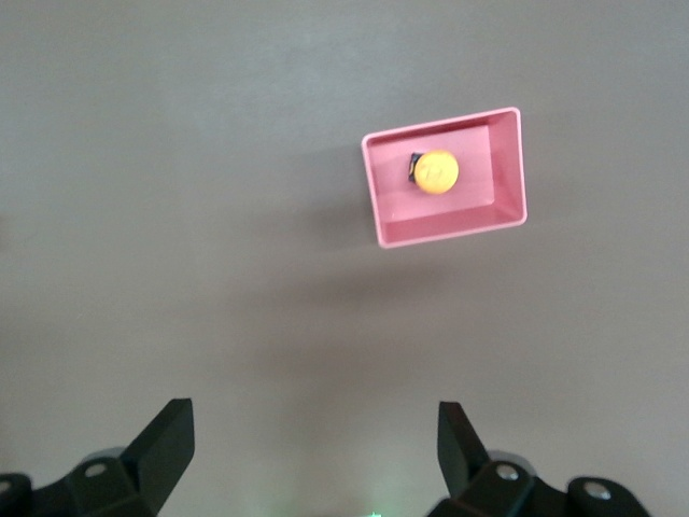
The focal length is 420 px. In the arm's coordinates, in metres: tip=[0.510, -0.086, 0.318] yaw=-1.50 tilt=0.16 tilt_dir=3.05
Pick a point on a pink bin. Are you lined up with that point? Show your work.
Pink bin: pixel (506, 173)
Spot straight below the gripper: (342, 236)
Error right in the image ~ 0.170 m
Error up in the image ~ 0.072 m
Image right, in the arm's axes = (cos(yaw), sin(yaw)) = (cos(-1.50), sin(-1.50)) = (0.071, -0.997)
Image up, in the arm's axes = (-sin(yaw), cos(yaw)) = (0.997, 0.071)
Move = error right * image right + error up * image up = 0.170 * (0.071, -0.997) + 0.072 * (0.997, 0.071) = (0.084, -0.164) m
New position = tip + move = (0.510, -0.086) + (0.084, -0.164) = (0.594, -0.250) m
Length of the move = sqrt(0.084**2 + (-0.164)**2) = 0.184 m
Lined up (within 0.02 m)? 0.184 >= 0.02, so no
